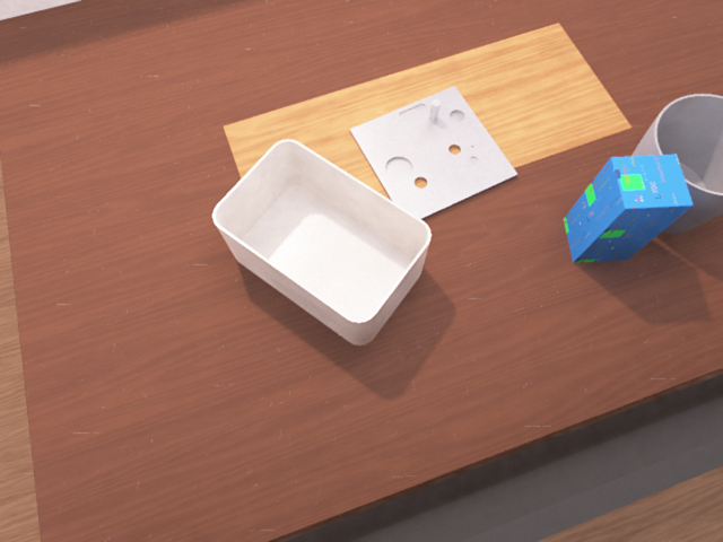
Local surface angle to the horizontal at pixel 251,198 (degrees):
90
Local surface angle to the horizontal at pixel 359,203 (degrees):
90
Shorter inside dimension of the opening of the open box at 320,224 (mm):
163
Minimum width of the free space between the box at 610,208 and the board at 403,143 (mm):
102
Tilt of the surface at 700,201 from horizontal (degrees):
87
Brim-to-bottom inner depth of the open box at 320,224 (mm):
118
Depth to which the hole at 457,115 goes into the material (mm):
7
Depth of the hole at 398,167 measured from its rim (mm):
7
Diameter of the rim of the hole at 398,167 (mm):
45
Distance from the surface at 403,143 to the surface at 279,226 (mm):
251
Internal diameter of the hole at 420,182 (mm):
22
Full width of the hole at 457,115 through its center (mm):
26
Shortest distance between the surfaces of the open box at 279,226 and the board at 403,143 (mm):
34
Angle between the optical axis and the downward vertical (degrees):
22
